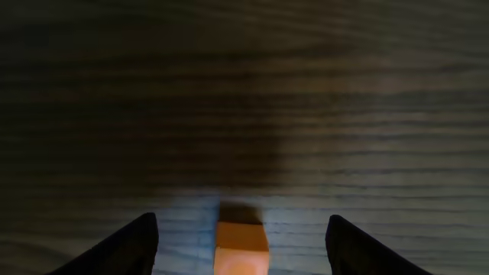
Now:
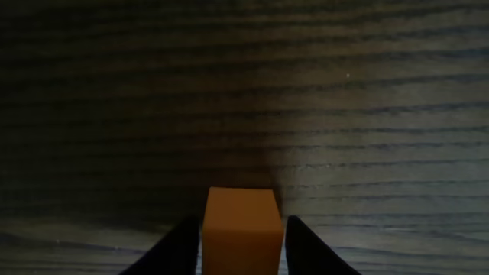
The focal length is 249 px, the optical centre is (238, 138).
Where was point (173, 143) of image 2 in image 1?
[195, 188]
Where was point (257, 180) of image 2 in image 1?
[253, 218]
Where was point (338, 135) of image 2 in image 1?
[309, 188]
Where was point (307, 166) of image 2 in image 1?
[288, 209]
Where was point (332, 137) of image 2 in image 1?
[306, 189]
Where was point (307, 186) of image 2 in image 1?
[288, 224]
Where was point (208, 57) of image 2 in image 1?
[225, 133]
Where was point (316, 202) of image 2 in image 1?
[295, 236]
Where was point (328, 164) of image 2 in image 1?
[303, 208]
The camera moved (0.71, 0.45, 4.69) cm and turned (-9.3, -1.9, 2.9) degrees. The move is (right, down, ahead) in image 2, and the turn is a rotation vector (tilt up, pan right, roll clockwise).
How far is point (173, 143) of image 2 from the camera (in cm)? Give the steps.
Match in image 1: (195, 188)
Lens distortion: small
Without the rotation = (195, 188) rotated by (9.3, 1.9, -2.9) degrees = (206, 149)
Shift in x = 206 − 173 = 33 px
Pixels from centre = 206 − 238 = -32 px
Depth = (focal length × move right − pixels from centre × move ahead) ÷ shift = (249 × 0.71 − (-32) × 4.69) ÷ 33 = (176.79 − (-150.08)) ÷ 33 = 326.87 ÷ 33 = 9.9 cm
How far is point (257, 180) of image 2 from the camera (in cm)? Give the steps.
Match in image 1: (253, 218)
Lens distortion: small
Without the rotation = (253, 218) rotated by (9.3, 1.9, -2.9) degrees = (264, 174)
Shift in x = 264 − 257 = 7 px, too small to triangulate
Depth by eye ≈ 10.4 cm
